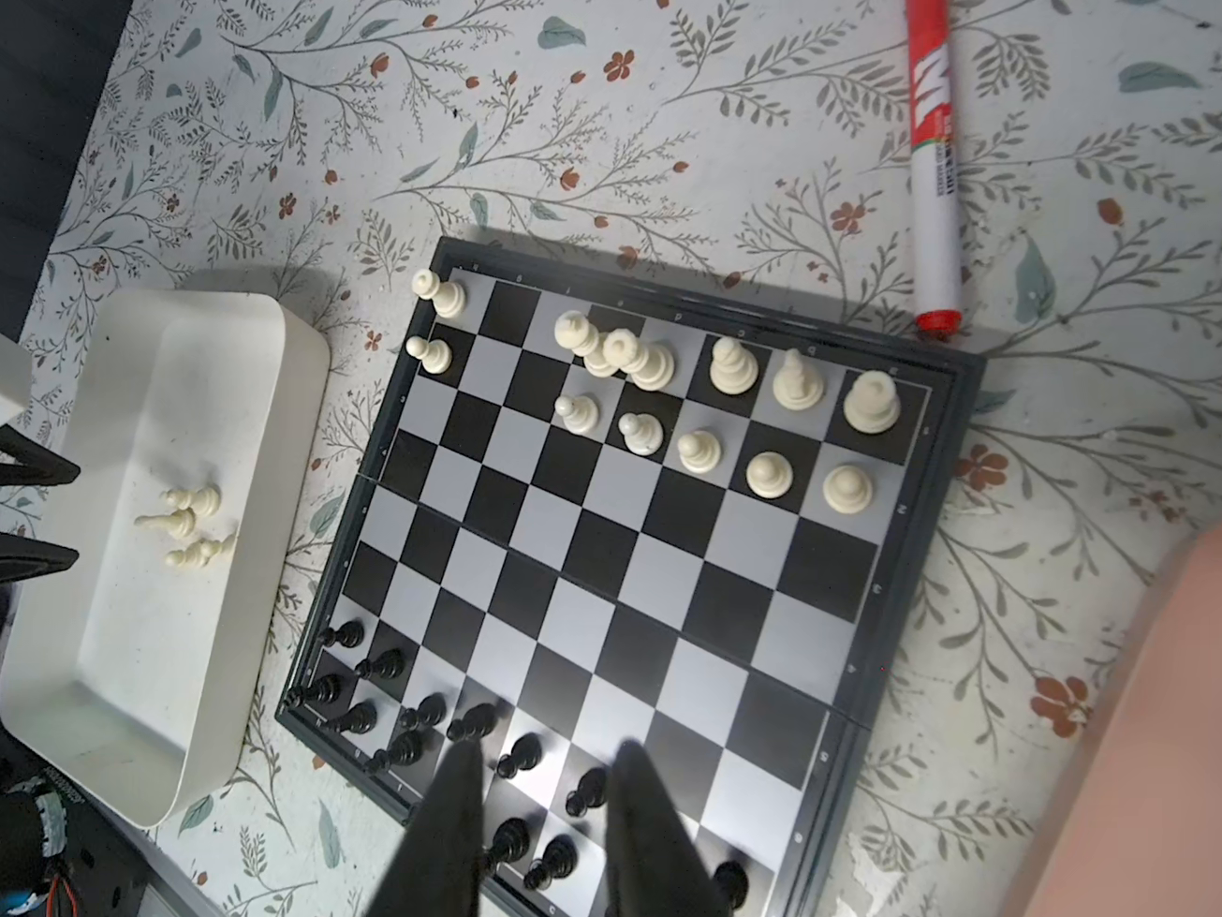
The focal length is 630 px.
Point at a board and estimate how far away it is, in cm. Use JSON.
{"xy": [588, 588], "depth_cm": 26.3}
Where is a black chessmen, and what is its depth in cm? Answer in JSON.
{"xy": [556, 862], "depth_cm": 24.0}
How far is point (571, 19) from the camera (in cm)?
34.7
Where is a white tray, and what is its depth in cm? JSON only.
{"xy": [138, 639], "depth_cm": 40.9}
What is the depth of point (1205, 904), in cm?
18.5
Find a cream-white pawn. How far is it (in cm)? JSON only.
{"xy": [432, 288], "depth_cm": 29.6}
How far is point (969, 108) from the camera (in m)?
0.250
